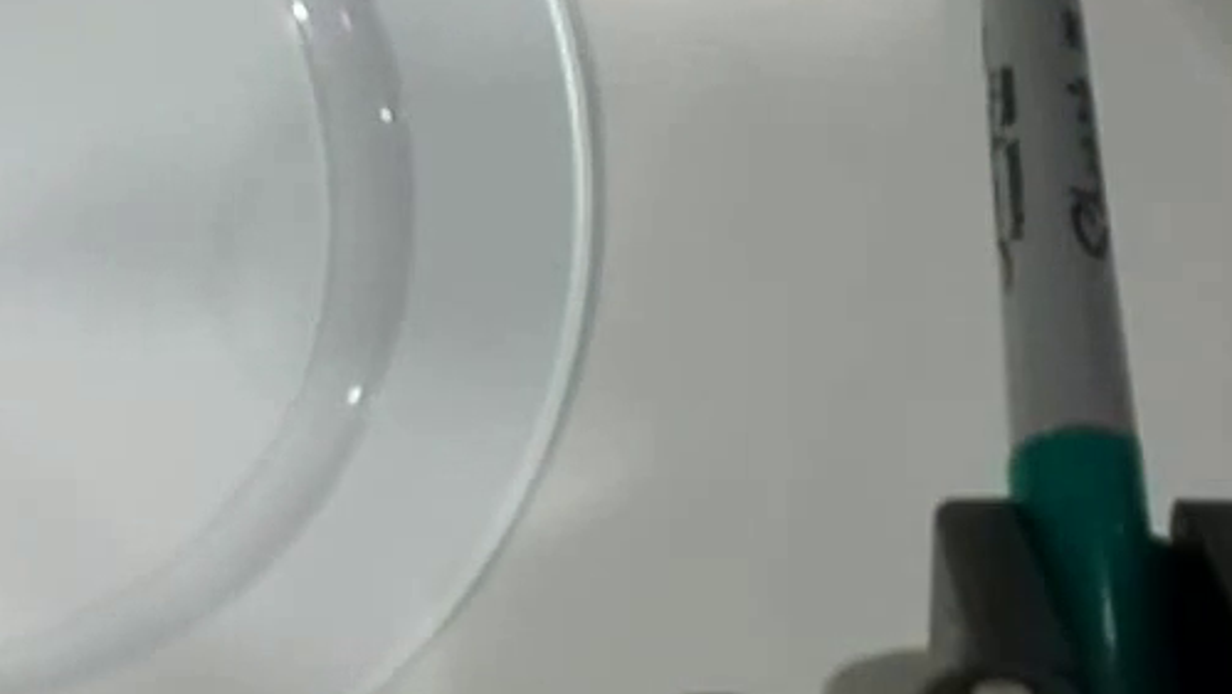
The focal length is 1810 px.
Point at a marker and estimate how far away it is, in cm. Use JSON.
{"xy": [1050, 193], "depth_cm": 18.8}
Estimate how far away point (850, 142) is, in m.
0.247
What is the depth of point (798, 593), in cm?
25.9
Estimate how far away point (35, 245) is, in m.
0.246
